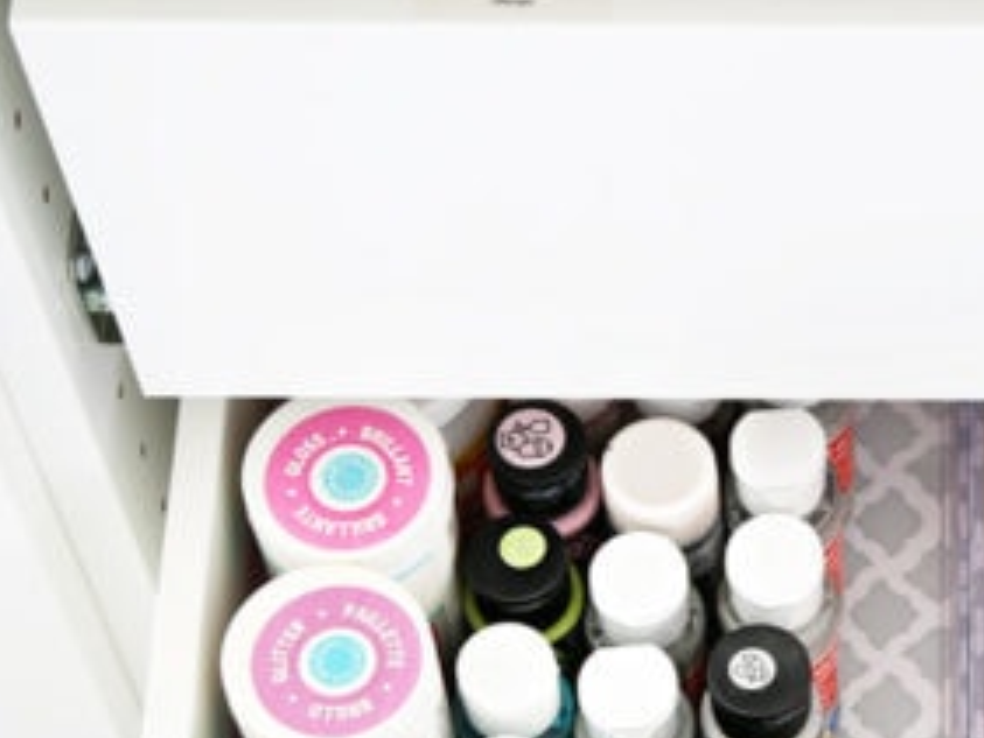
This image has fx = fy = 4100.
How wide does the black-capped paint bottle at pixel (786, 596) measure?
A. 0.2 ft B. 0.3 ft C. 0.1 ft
C

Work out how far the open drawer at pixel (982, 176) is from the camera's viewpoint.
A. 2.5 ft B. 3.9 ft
B

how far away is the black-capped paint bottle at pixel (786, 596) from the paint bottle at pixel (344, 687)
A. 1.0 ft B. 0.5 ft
B

